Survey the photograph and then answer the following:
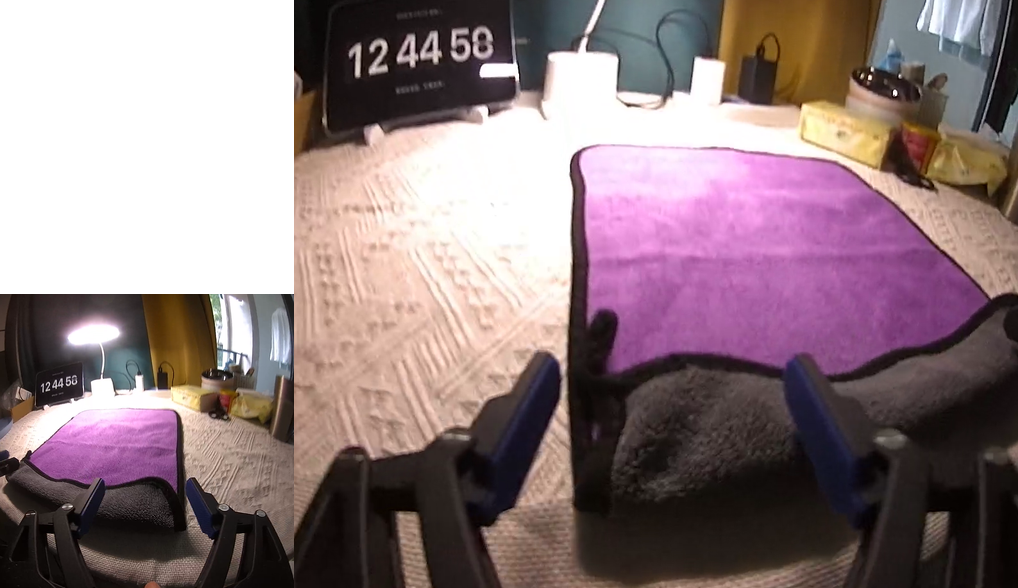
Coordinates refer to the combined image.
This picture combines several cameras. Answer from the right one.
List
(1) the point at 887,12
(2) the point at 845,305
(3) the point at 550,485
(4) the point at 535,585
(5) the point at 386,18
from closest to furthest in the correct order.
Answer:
(4) the point at 535,585 < (3) the point at 550,485 < (2) the point at 845,305 < (5) the point at 386,18 < (1) the point at 887,12

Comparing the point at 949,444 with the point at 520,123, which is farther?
the point at 520,123

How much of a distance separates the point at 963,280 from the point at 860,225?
101 mm

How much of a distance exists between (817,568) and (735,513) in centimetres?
3.7

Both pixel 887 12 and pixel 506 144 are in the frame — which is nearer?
pixel 506 144

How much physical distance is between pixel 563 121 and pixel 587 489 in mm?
408

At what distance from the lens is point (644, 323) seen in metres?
0.18

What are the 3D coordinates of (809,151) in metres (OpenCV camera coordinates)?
(0.190, -0.174, 0.436)

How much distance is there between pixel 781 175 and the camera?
34.6cm

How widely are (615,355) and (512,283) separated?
0.243 ft

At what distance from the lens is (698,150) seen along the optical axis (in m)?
0.37

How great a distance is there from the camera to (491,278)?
198 millimetres

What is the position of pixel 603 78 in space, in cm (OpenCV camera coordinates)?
(-6.8, -26.8, 43.7)

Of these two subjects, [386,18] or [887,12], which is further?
[887,12]

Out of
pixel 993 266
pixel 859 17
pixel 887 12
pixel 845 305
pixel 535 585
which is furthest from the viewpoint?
pixel 887 12

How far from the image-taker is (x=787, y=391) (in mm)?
112

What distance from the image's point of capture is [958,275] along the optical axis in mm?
244

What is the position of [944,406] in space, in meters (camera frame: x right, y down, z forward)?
(0.122, 0.052, 0.130)

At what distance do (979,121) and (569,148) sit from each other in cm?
122.6

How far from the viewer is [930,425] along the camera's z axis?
127 millimetres

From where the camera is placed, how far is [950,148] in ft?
1.31

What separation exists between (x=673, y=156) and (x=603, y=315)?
0.23 meters

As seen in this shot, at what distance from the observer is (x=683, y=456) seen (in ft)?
0.38
